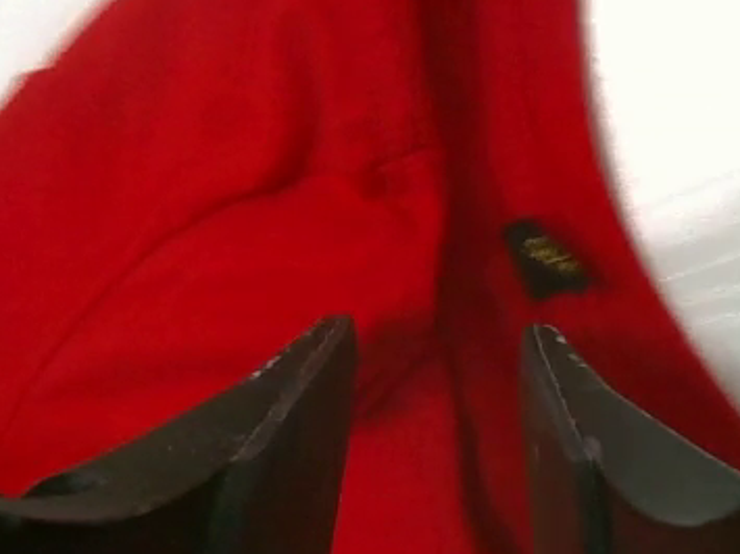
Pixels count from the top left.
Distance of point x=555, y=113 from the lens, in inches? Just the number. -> 6.0
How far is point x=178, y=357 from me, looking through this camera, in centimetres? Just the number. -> 21.5
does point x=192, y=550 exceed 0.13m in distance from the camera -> no
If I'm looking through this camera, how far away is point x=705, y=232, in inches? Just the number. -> 5.5
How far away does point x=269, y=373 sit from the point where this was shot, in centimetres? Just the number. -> 12.0
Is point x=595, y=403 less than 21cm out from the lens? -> yes
